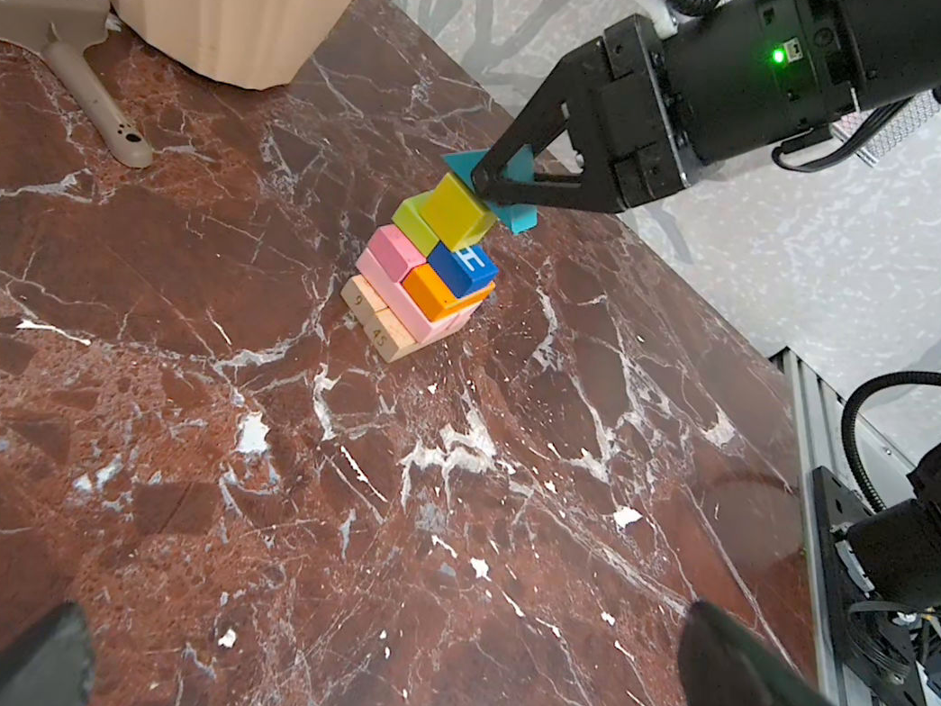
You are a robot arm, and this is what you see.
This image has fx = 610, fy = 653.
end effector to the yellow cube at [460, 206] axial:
9.7 inches
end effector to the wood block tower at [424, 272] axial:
9.7 inches
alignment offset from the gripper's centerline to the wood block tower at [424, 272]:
1.0 inches to the right and 2.3 inches down
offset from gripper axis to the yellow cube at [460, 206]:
1.7 inches to the right and 0.9 inches down
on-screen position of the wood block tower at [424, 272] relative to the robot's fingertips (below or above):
above
